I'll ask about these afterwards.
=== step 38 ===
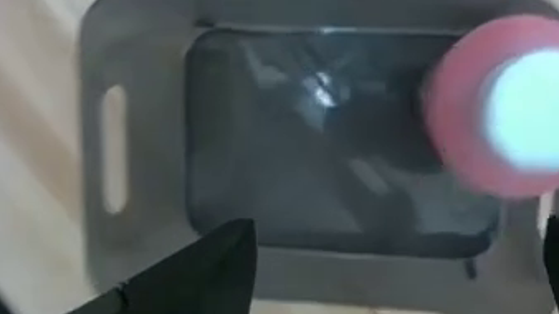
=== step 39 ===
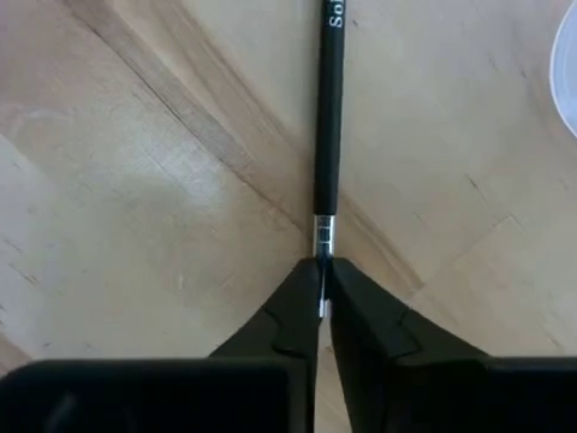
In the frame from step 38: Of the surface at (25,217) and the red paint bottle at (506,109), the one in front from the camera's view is the red paint bottle at (506,109).
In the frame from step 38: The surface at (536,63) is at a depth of 11.8 cm.
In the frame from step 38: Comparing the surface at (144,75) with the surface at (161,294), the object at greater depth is the surface at (144,75).
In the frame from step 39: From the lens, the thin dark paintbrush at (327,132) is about 10.0 cm away.
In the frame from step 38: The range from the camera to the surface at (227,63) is 30.2 cm.
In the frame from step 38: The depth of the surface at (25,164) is 33.9 cm.
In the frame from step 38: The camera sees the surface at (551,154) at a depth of 12.0 cm.
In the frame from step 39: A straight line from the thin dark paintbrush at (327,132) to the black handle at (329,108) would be 0.6 cm long.
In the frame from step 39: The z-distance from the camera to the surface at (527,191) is 10.9 cm.
